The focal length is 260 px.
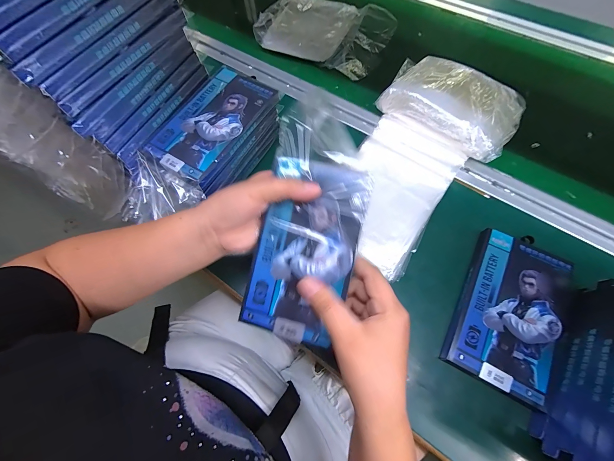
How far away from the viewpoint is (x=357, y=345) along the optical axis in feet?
0.650

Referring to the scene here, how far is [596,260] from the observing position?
0.304 m

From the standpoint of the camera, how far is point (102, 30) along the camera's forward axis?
9.36 inches

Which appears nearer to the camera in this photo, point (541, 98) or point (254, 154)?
point (254, 154)

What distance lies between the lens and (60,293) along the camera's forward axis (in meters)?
0.239

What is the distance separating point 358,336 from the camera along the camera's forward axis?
0.663ft

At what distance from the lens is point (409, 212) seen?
0.332 m

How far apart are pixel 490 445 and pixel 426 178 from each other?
12.01 inches

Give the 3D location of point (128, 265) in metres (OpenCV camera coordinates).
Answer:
(-0.175, 0.035, 0.254)

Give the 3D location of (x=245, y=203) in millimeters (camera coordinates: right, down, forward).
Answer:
(-55, -24, 232)

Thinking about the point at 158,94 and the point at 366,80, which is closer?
the point at 158,94

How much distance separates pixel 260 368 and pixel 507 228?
1.225ft

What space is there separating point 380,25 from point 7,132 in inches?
22.22

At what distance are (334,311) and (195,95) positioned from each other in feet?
1.064

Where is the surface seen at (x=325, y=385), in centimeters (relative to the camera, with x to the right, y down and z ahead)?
(2.6, 22.4, 37.6)

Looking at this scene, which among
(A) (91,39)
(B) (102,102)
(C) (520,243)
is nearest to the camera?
(A) (91,39)

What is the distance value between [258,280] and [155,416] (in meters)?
0.122

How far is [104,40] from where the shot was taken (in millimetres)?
242

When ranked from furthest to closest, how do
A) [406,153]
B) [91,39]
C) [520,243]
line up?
[406,153], [520,243], [91,39]

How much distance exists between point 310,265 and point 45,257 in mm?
262

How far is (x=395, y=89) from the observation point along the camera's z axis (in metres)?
0.359

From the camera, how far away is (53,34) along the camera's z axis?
0.698ft
